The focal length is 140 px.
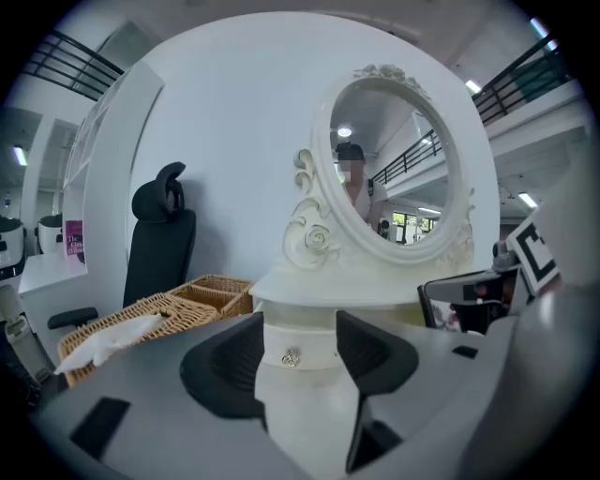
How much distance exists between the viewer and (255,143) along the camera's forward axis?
38.0 cm

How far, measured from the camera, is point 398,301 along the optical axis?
246mm

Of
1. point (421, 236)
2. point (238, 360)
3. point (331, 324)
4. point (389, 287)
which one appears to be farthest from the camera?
point (421, 236)

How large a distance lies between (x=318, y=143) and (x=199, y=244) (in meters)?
0.486

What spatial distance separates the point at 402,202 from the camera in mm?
368

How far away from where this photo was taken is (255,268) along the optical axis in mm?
424

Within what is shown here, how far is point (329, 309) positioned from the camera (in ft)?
0.844

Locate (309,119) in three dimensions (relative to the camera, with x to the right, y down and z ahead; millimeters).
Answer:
(32, -368, 348)

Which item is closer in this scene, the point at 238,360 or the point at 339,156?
the point at 238,360

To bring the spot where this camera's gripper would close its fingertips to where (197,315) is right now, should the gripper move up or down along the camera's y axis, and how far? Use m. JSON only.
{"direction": "down", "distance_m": 0.043}

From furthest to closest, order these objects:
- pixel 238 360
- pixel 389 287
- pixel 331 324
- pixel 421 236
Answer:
1. pixel 421 236
2. pixel 389 287
3. pixel 331 324
4. pixel 238 360

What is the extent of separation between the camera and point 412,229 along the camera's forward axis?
363 mm

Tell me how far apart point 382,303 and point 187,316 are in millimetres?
328

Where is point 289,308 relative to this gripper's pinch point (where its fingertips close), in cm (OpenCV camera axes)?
(-2.7, 7.8, 14.8)

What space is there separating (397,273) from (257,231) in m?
0.425

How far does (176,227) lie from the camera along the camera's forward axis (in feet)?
0.875

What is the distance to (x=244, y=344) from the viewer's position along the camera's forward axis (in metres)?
0.068

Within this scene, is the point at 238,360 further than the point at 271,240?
No

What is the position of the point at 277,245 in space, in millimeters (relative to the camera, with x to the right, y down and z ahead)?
(-62, 11, 408)

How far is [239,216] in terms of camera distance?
16.22 inches

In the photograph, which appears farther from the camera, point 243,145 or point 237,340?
point 243,145

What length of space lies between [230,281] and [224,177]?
32.5 centimetres

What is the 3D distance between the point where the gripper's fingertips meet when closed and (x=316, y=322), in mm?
188

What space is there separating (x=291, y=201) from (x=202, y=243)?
0.335m

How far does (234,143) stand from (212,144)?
95 millimetres

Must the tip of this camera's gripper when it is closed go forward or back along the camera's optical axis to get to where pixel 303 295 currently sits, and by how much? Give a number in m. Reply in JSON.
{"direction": "forward", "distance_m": 0.141}

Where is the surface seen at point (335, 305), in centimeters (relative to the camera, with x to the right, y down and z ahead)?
(6.5, 11.5, 23.8)
